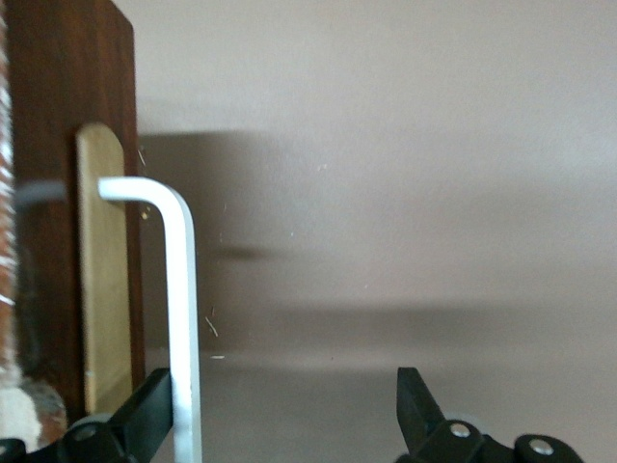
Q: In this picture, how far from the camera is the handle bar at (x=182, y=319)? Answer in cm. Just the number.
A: 14.1
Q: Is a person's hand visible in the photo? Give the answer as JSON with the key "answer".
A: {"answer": "no"}
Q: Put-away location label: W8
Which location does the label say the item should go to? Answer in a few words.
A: W8
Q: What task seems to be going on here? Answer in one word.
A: Opening
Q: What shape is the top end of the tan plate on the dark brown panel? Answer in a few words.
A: Rounded
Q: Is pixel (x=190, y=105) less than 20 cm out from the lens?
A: no
